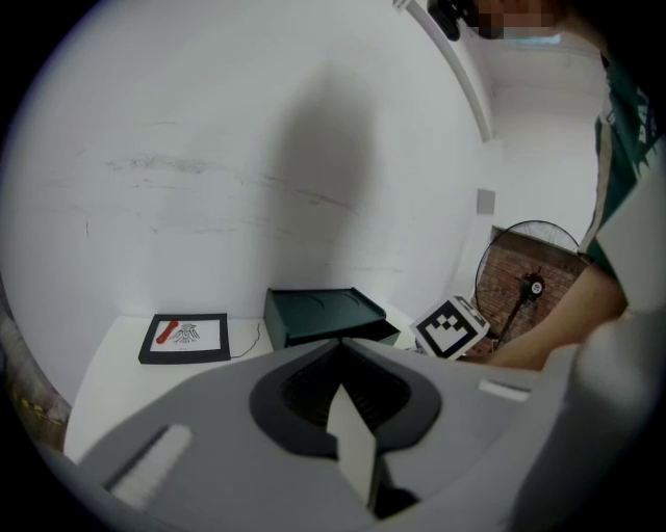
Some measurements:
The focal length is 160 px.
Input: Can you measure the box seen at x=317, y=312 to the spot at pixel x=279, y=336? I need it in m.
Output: 0.090 m.
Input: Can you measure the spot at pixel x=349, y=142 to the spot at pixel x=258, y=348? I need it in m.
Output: 0.464 m.
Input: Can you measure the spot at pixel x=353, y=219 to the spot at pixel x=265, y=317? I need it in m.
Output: 0.303 m.
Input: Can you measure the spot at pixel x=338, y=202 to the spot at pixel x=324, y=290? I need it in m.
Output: 0.218 m.
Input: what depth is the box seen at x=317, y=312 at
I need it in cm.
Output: 30.2 cm.
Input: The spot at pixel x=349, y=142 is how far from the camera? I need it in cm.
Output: 30.0 cm.
